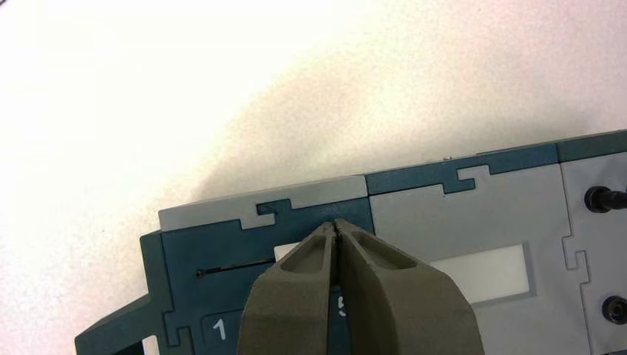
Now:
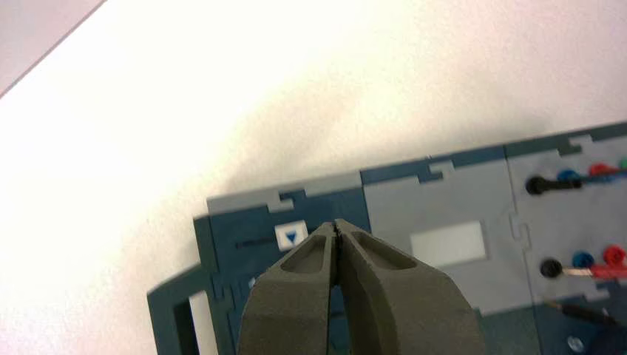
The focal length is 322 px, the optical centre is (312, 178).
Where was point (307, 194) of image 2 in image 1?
[294, 206]
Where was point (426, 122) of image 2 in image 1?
[446, 116]
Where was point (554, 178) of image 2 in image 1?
[623, 190]
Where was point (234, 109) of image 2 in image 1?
[212, 97]
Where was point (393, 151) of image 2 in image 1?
[405, 150]
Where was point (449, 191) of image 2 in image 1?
[483, 205]
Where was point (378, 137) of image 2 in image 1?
[387, 134]
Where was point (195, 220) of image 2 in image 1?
[142, 238]
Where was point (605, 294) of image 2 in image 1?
out of view
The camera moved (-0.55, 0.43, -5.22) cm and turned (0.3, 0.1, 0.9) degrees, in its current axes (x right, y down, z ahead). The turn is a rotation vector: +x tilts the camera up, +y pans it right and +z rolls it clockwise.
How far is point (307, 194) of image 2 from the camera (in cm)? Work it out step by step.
Same point in image 1: (294, 206)
Lens distortion: small
Without the rotation = (294, 206) rotated by (-0.3, -0.1, -0.9) degrees = (294, 208)
Shift in y = 208 - 194 = 14 px
Pixels from centre = 208 - 178 = 30 px
Depth = (focal length * move down - pixels from centre * move ahead) / shift = (322 * 0.43 - 30 * (-5.22)) / 14 = (138.46 - (-156.6)) / 14 = 295.06 / 14 = 21.1 cm
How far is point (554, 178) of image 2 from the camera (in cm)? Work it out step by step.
Same point in image 1: (623, 190)
Lens distortion: small
Without the rotation = (623, 190) rotated by (-0.3, -0.1, -0.9) degrees = (622, 187)
Shift in x = 622 - 554 = 68 px
Pixels from centre = 622 - 312 = 310 px
Depth = (focal length * move right - pixels from centre * move ahead) / shift = (322 * (-0.55) - 310 * (-5.22)) / 68 = (-177.1 - (-1618.2)) / 68 = 1441.1 / 68 = 21.2 cm
